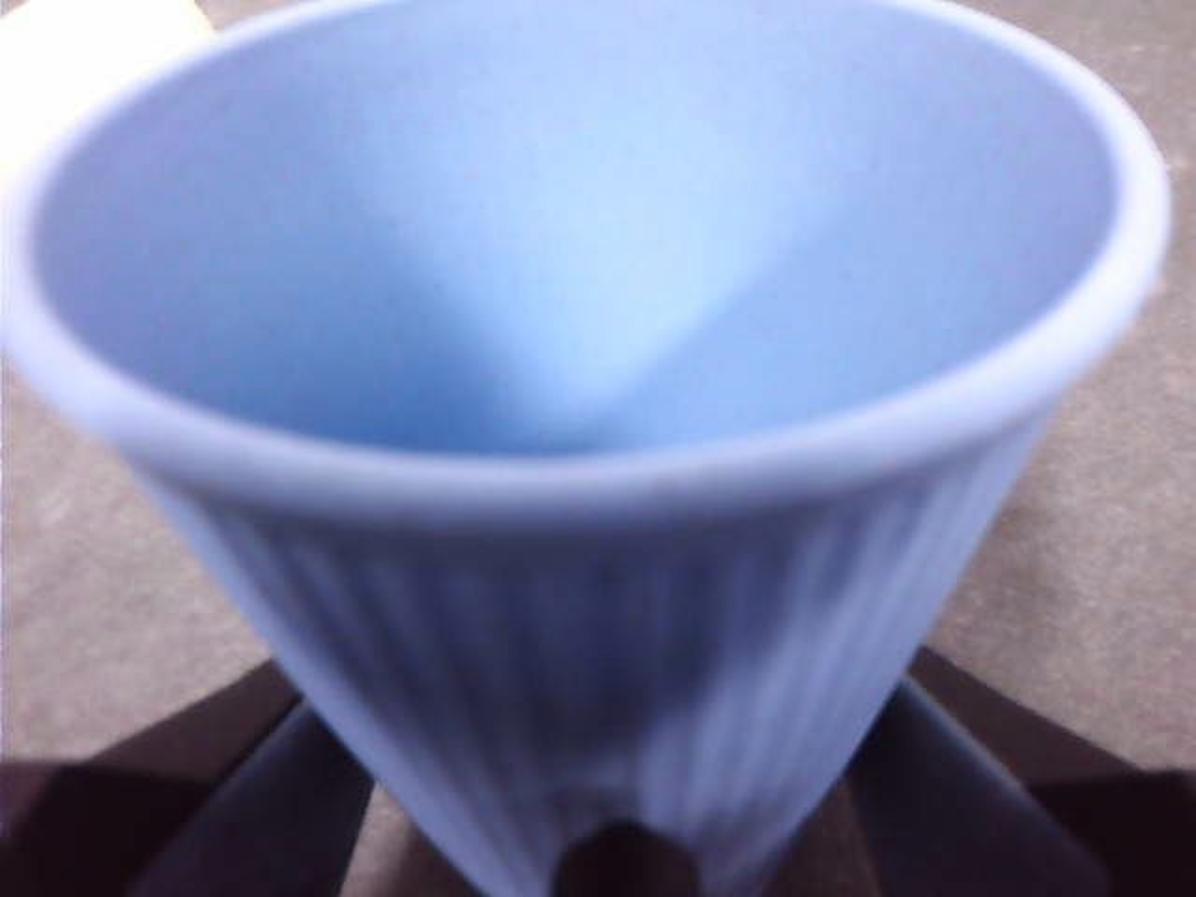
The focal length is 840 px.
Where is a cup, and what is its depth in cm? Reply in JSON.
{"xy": [598, 376], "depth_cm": 11.6}
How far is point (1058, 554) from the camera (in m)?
0.168
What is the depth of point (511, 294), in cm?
10.7
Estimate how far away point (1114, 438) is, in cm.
18.7
